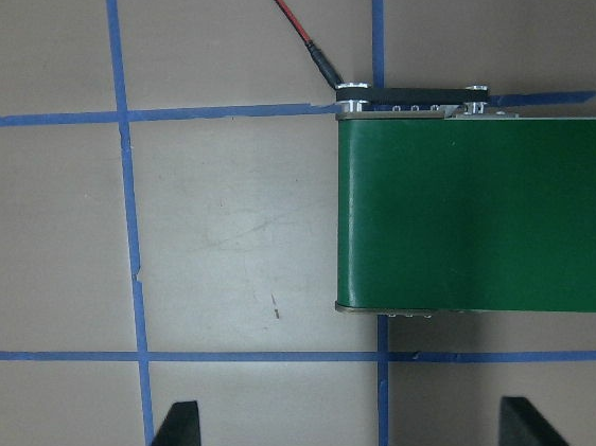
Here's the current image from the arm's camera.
How far is point (290,301) from where the picture was taken? -> About 475 mm
Point (256,180) — depth? -> About 462 mm
Say the depth of point (56,340). -> About 504 mm
